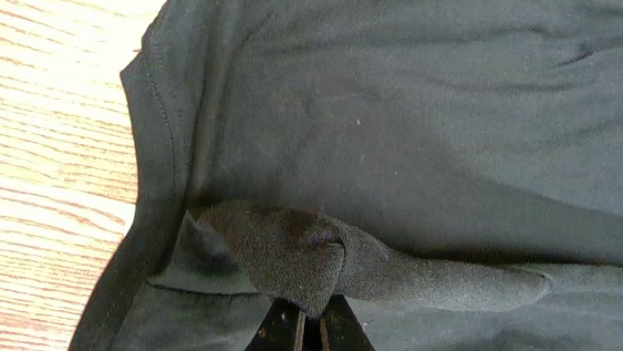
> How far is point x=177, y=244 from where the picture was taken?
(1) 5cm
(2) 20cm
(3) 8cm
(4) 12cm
(2)
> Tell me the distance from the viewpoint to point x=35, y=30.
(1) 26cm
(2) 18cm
(2)
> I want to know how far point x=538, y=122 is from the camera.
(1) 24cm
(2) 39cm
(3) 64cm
(1)
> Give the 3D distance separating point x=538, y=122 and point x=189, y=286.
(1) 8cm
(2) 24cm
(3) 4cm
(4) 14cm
(2)
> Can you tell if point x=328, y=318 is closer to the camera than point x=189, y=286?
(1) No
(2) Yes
(2)
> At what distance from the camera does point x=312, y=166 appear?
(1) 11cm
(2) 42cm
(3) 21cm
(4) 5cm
(3)
